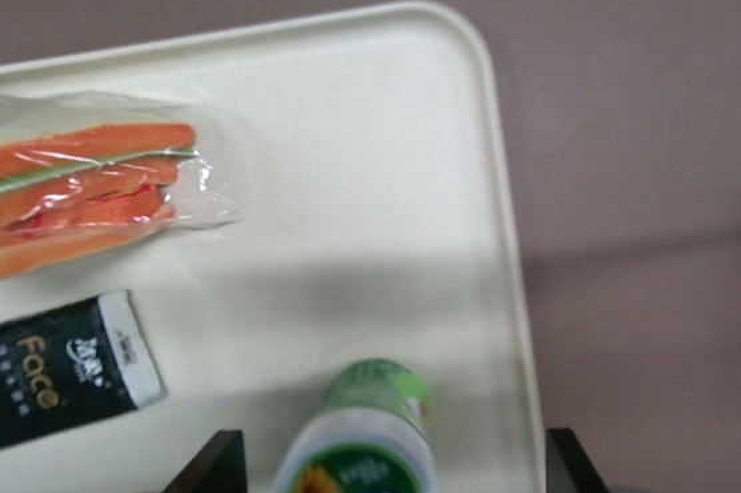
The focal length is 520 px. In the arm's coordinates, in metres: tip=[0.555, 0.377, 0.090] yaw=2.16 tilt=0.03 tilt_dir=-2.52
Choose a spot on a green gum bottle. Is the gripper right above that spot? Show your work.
Green gum bottle: pixel (360, 471)
Spot straight below the gripper: (401, 425)
Offset right in the picture: about -0.012 m
Offset up in the picture: about -0.013 m
Picture right, in the arm's axes = (cos(yaw), sin(yaw)) = (cos(2.16), sin(2.16)) = (-0.556, 0.831)
Picture up, in the arm's axes = (-sin(yaw), cos(yaw)) = (-0.831, -0.556)
Move = offset right * picture right + offset up * picture up = -0.012 * (-0.556, 0.831) + (-0.013) * (-0.831, -0.556) = (0.017, -0.003) m
New position = tip + move = (0.555, 0.377) + (0.017, -0.003) = (0.572, 0.374) m
Length of the move = sqrt(0.017^2 + (-0.003)^2) = 0.017 m
Lined up (within 0.02 m)? 0.017 < 0.02, so yes
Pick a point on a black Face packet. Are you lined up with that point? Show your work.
Black Face packet: pixel (73, 368)
Spot straight below the gripper: (401, 425)
Offset right in the picture: about -0.142 m
Offset up in the picture: about 0.003 m
Picture right, in the arm's axes = (cos(yaw), sin(yaw)) = (cos(2.16), sin(2.16)) = (-0.556, 0.831)
Picture up, in the arm's axes = (-sin(yaw), cos(yaw)) = (-0.831, -0.556)
Move = offset right * picture right + offset up * picture up = -0.142 * (-0.556, 0.831) + 0.003 * (-0.831, -0.556) = (0.076, -0.120) m
New position = tip + move = (0.555, 0.377) + (0.076, -0.120) = (0.631, 0.257) m
Length of the move = sqrt(0.076^2 + (-0.120)^2) = 0.142 m
Lined up (within 0.02 m)? 0.142 >= 0.02, so no
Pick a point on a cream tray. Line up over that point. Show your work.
Cream tray: pixel (372, 165)
Spot straight below the gripper: (401, 425)
Offset right in the picture: about -0.016 m
Offset up in the picture: about 0.088 m
Picture right, in the arm's axes = (cos(yaw), sin(yaw)) = (cos(2.16), sin(2.16)) = (-0.556, 0.831)
Picture up, in the arm's axes = (-sin(yaw), cos(yaw)) = (-0.831, -0.556)
Move = offset right * picture right + offset up * picture up = -0.016 * (-0.556, 0.831) + 0.088 * (-0.831, -0.556) = (-0.064, -0.062) m
New position = tip + move = (0.555, 0.377) + (-0.064, -0.062) = (0.491, 0.315) m
Length of the move = sqrt((-0.064)^2 + (-0.062)^2) = 0.089 m
Lined up already (within 0.02 m)? 0.089 >= 0.02, so no
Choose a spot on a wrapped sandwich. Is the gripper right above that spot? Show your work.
Wrapped sandwich: pixel (101, 189)
Spot straight below the gripper: (401, 425)
Offset right in the picture: about -0.114 m
Offset up in the picture: about 0.078 m
Picture right, in the arm's axes = (cos(yaw), sin(yaw)) = (cos(2.16), sin(2.16)) = (-0.556, 0.831)
Picture up, in the arm's axes = (-sin(yaw), cos(yaw)) = (-0.831, -0.556)
Move = offset right * picture right + offset up * picture up = -0.114 * (-0.556, 0.831) + 0.078 * (-0.831, -0.556) = (-0.001, -0.138) m
New position = tip + move = (0.555, 0.377) + (-0.001, -0.138) = (0.554, 0.239) m
Length of the move = sqrt((-0.001)^2 + (-0.138)^2) = 0.138 m
Lined up (within 0.02 m)? 0.138 >= 0.02, so no
